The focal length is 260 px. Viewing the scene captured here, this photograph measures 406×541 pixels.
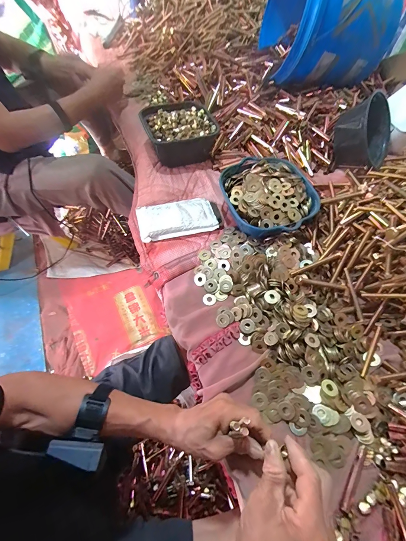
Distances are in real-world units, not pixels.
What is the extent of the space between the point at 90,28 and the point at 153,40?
14.13 inches

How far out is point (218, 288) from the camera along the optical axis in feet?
1.638

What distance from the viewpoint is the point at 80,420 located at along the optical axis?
337mm

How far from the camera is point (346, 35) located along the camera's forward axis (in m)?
0.629

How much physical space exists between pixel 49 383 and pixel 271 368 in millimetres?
327

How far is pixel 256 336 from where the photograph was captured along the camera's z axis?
0.442 meters

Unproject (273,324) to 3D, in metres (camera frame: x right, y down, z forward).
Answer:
(0.120, 0.092, 0.438)

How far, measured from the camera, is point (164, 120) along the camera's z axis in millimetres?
621

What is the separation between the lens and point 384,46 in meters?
0.662

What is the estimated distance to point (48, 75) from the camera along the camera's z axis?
78.8cm

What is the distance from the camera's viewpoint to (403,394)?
15.91 inches

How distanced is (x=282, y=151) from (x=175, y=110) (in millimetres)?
296

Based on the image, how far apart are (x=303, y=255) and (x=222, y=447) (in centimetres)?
35.8

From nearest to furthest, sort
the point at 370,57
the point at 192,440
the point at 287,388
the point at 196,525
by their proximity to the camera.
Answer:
the point at 192,440, the point at 287,388, the point at 196,525, the point at 370,57

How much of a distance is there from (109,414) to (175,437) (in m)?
0.094

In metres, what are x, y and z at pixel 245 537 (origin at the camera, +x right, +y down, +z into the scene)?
(0.039, 0.249, 0.239)

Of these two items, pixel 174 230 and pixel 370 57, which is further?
pixel 370 57

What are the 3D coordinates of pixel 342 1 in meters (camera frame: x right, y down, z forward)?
(0.317, -0.612, 0.582)

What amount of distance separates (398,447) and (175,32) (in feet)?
4.017

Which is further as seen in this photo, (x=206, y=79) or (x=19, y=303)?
(x=19, y=303)

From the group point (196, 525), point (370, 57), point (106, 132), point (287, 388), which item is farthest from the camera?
point (106, 132)

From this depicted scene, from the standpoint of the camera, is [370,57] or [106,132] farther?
[106,132]

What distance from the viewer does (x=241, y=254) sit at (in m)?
0.498
